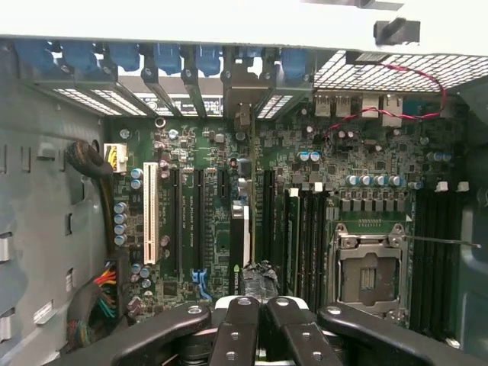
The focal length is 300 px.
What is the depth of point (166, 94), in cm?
18.4
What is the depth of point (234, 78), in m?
0.16
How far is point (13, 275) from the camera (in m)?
0.15
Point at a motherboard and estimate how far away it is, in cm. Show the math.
Pixel: (306, 198)
Endpoints: (114, 213), (414, 216)
Span in the image = √((414 - 114)² + (216 - 213)²) = 300 px
True span ≈ 27.2 cm
Distance = focal length · true span / span in the image = 300 · 27.2 / 300 = 27.2 cm
